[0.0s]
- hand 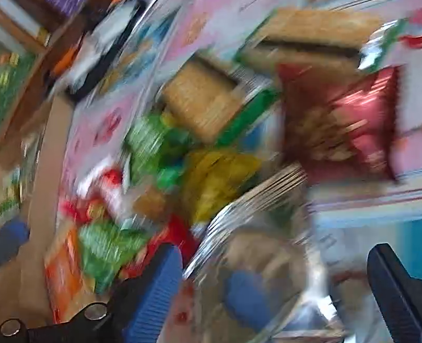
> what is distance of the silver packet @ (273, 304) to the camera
0.109 m
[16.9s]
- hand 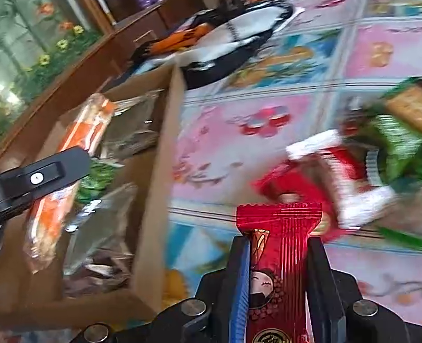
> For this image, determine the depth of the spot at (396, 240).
0.146 m
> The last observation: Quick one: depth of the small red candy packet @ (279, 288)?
0.106 m
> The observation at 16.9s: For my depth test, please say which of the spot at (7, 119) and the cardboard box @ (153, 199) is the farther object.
the spot at (7, 119)
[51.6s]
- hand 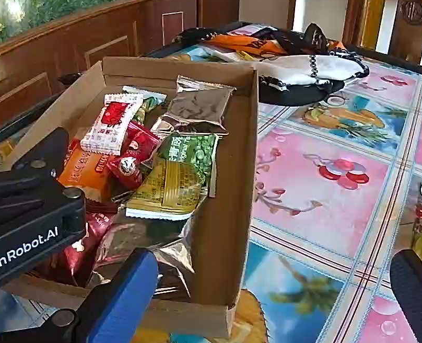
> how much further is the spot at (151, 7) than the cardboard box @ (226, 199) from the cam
1.047 m
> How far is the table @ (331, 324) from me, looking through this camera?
0.166 m
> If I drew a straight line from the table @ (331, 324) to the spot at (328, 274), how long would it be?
0.037 m
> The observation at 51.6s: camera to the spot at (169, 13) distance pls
1.352 m
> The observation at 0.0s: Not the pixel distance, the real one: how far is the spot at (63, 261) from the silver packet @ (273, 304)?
0.185 m
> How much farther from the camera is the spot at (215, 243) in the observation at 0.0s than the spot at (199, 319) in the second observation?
0.061 m
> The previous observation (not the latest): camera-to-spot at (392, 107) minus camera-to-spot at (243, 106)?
-0.122 m
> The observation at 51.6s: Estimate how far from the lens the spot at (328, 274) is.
0.194 m
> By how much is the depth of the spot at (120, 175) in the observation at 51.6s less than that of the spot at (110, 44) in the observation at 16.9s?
1.098 m
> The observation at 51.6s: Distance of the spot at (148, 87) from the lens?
0.396 m
